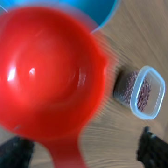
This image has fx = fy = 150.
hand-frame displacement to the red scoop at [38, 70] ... 3.0cm left, 4.0cm up and 1.4cm forward.
